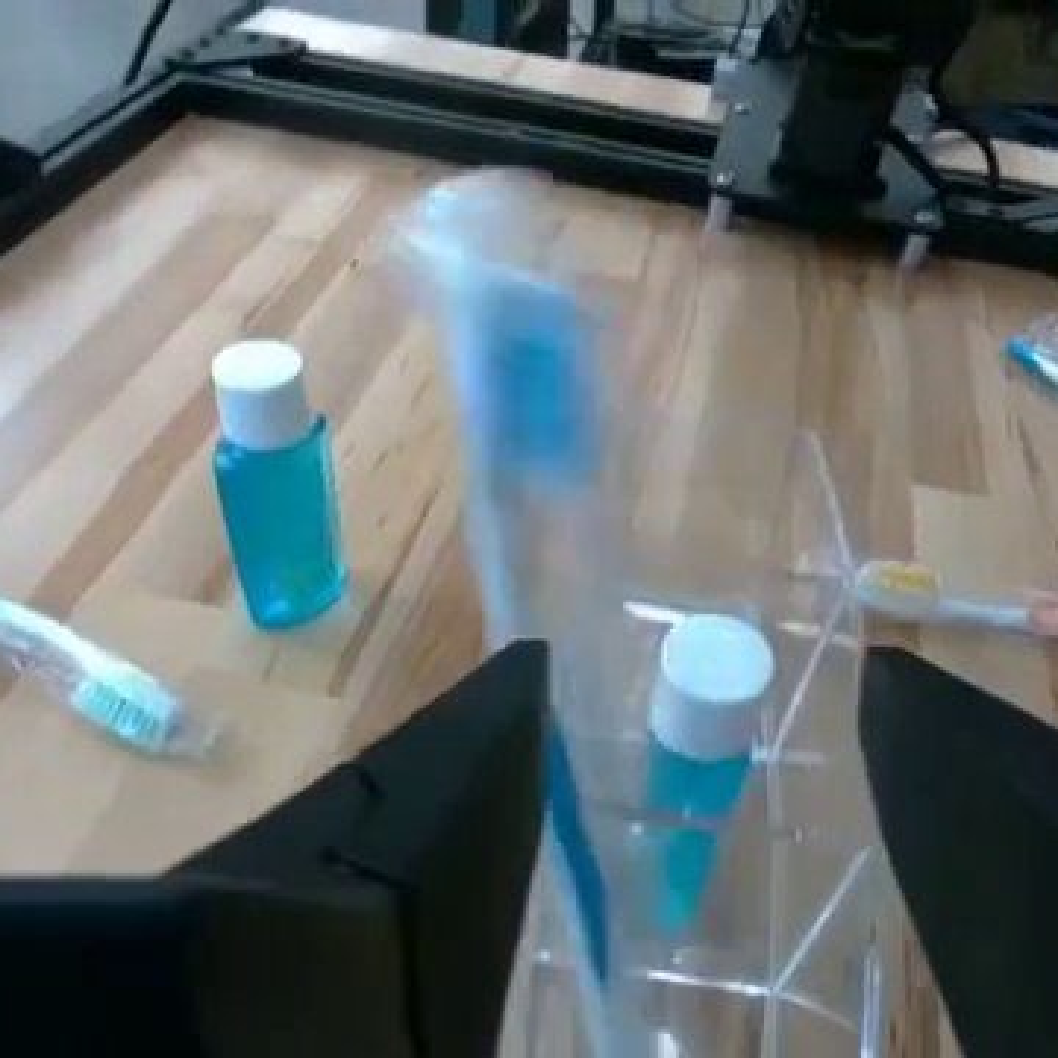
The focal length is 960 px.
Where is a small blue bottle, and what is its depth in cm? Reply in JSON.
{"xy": [274, 468], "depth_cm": 25.7}
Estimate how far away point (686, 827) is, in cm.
21.1
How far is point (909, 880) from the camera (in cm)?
9.4
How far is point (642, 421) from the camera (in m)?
0.393
